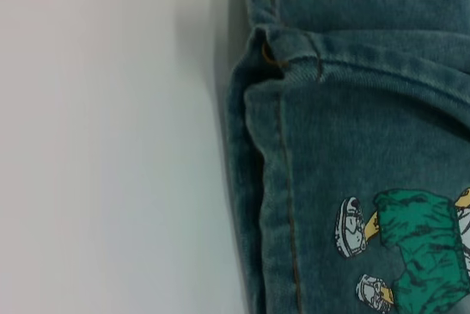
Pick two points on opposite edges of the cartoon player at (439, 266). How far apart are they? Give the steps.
True span ~ 5.3 cm
Edges: (437, 196), (441, 313)
Apparent span = sqrt((441 - 437)**2 + (313 - 196)**2) = 117 px
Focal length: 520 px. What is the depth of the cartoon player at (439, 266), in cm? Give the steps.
Depth = focal length * true span / apparent span = 520 * 5.3 / 117 = 23.6 cm
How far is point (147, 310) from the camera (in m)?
0.161
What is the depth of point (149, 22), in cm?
17.3
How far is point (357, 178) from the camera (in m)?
0.215
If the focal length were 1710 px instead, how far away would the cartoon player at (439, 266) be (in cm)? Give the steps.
Depth = focal length * true span / apparent span = 1710 * 5.3 / 117 = 77.5 cm
